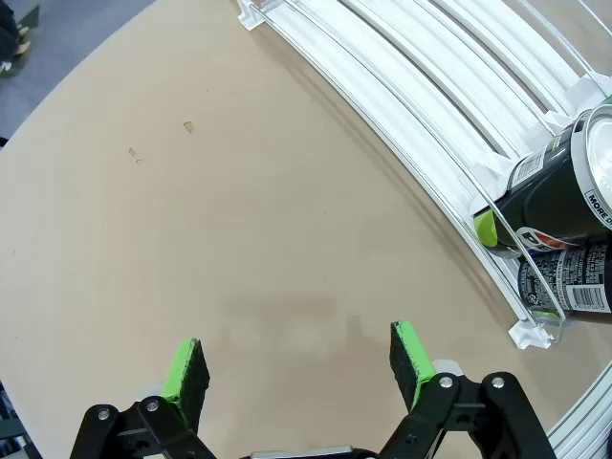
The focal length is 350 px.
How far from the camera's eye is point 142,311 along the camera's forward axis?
26.0 centimetres

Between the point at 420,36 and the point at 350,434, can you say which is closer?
the point at 350,434

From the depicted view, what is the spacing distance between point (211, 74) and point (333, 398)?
289 mm

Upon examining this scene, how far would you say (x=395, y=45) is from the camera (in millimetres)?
267

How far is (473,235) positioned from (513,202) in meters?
0.076

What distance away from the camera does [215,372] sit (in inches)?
9.75

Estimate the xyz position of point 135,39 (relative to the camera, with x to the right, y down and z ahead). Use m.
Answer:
(-0.183, -0.209, 0.303)

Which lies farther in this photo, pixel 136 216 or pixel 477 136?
pixel 136 216

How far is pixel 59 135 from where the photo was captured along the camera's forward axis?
29.7 cm

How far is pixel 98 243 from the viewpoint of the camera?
0.895 feet

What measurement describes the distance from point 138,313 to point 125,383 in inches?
2.62

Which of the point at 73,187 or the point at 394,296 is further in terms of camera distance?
the point at 73,187

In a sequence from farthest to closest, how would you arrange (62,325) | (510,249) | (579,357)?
(62,325), (579,357), (510,249)

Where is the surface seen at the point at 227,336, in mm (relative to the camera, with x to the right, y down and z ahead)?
(-59, 78, 250)

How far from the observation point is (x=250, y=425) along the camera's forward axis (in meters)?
0.239

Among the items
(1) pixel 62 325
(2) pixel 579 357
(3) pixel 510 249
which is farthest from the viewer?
(1) pixel 62 325

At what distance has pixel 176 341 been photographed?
254 millimetres

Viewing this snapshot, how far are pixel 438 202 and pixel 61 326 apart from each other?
35.0 centimetres

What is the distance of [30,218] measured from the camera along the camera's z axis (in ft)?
0.942

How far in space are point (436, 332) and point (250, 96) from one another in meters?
0.240

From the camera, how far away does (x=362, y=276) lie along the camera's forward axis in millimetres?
247

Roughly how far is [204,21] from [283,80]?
0.121m

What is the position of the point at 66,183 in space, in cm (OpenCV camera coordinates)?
(-23.7, -5.0, 28.6)
